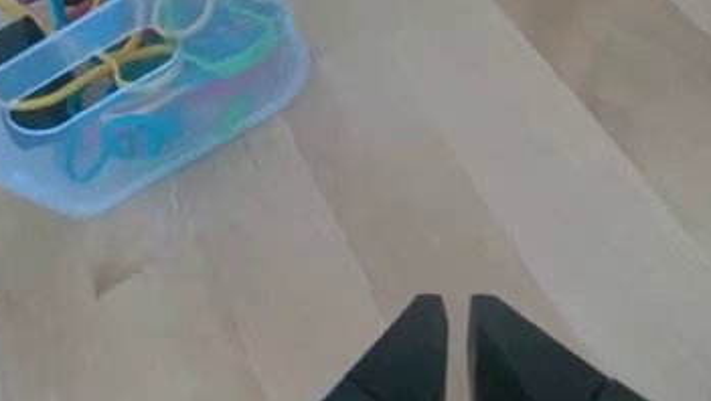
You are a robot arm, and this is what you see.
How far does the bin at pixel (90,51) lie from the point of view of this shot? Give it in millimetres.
201 millimetres
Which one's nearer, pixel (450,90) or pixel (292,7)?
Pixel (450,90)
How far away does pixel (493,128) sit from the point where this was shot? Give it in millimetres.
227 millimetres
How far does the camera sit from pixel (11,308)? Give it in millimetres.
260 millimetres
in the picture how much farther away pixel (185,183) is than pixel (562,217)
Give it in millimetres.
57 millimetres
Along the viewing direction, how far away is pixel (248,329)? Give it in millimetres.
221 millimetres
